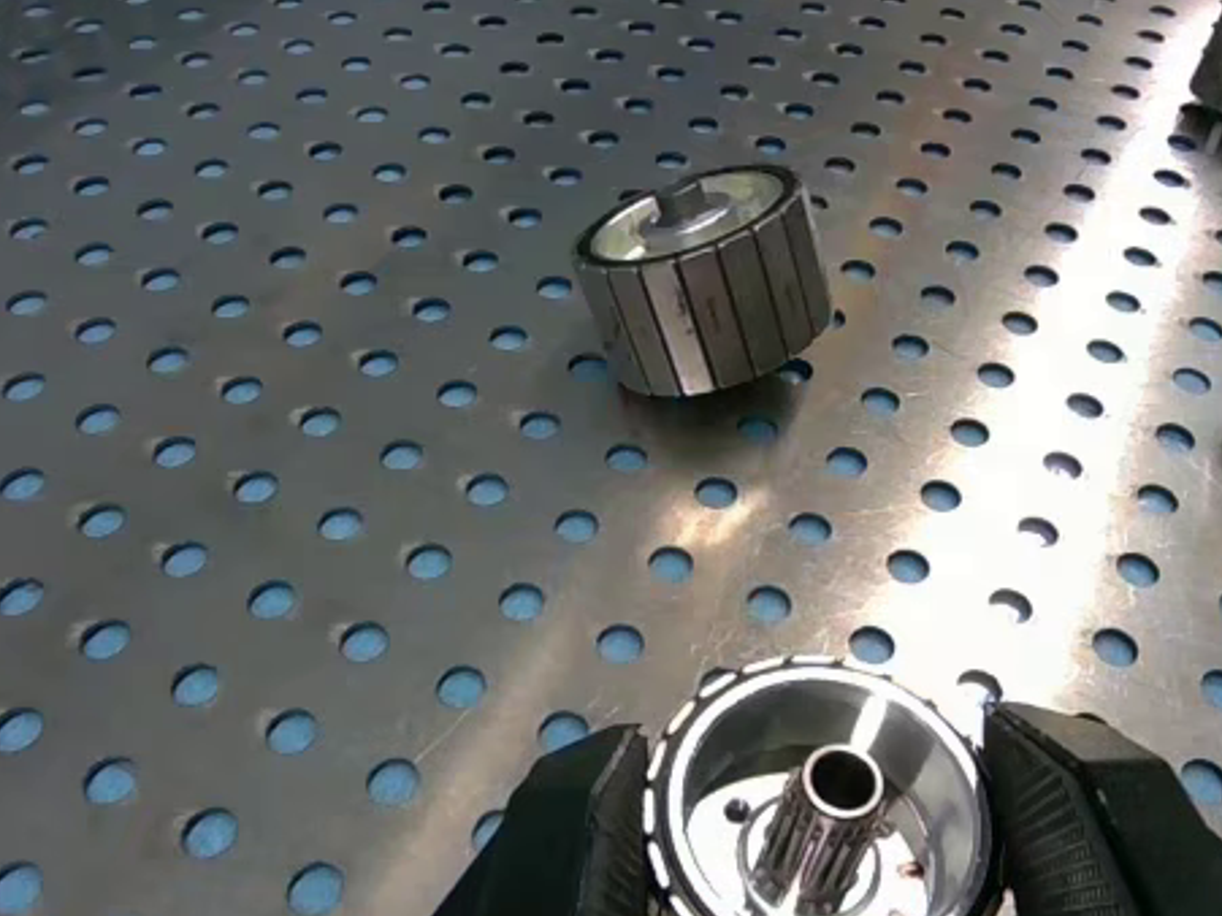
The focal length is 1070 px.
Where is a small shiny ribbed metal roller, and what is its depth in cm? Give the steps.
Position in the image: (700, 272)
Endpoints: (598, 325), (813, 242)
Apparent span = sqrt((813 - 598)^2 + (325 - 242)^2) = 230 px
Physical span ≈ 3.4 cm
Distance from the camera = focal length * physical span / apparent span = 1070 * 3.4 / 230 = 15.8 cm
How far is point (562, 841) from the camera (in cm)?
8.9
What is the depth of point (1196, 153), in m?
0.225
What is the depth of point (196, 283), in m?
0.186
